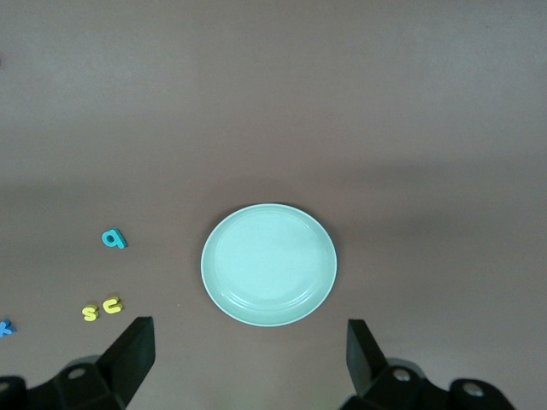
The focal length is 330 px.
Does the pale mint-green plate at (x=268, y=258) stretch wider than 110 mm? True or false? true
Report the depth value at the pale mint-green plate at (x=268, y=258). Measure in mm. 500 mm
